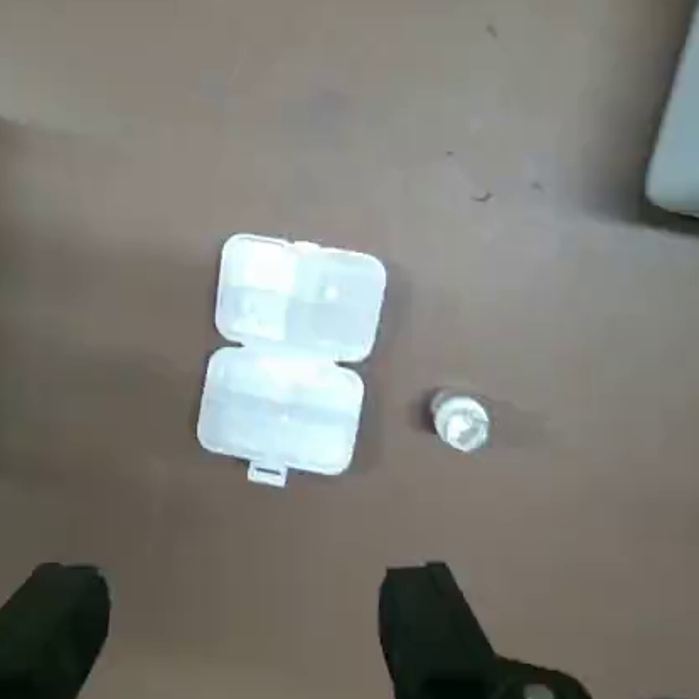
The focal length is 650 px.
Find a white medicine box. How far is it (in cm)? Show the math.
Location: (298, 307)
Edges: (271, 485), (307, 243)
Apparent size = √((307 − 271)² + (485 − 243)²) = 245 px
Actual size ≈ 16.4 cm
Depth = focal length × actual size ÷ apparent size = 650 × 16.4 ÷ 245 = 43.5 cm
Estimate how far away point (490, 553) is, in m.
0.483
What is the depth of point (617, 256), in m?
0.434
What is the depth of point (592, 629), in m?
0.487
